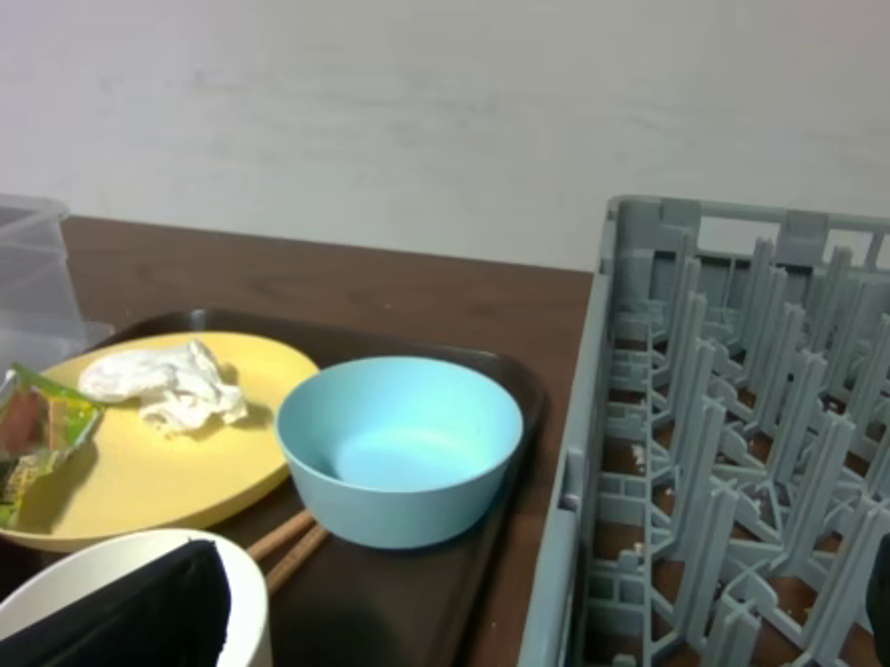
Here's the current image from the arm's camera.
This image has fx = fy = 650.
How far is the plate near <145, 481> from the end effector fingertips (cm)? Digits only.
31.7
sideways move needed to align with the green-yellow wrapper near <39, 418> (cm)? Digits only. Use signs: + is right.
-27.4
Checking alignment with the black tray near <372, 605>: does the arm go left or right?
left
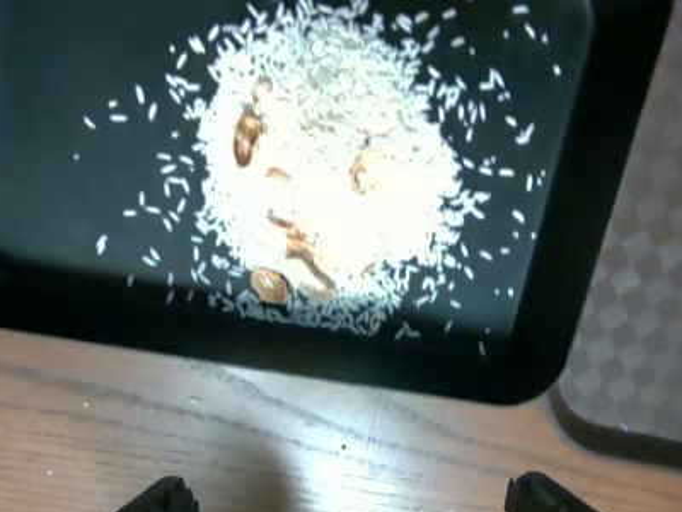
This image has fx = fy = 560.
How far is the black tray near <5, 205> from the end effector fingertips (cm)? Digits only.
22.2
